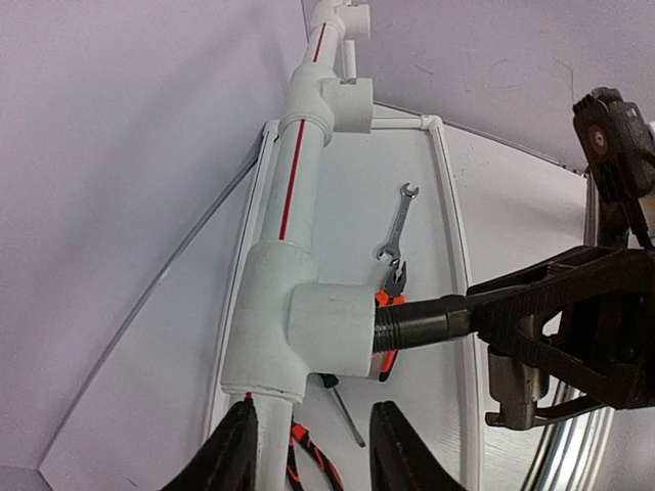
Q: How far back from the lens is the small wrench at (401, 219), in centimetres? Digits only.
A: 62.9
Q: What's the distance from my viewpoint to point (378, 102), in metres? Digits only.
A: 0.861
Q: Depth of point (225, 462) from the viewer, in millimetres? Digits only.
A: 63
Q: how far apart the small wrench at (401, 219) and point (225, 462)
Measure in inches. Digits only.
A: 23.6
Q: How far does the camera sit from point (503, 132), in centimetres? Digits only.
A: 72.6
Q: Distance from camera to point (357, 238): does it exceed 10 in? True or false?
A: true
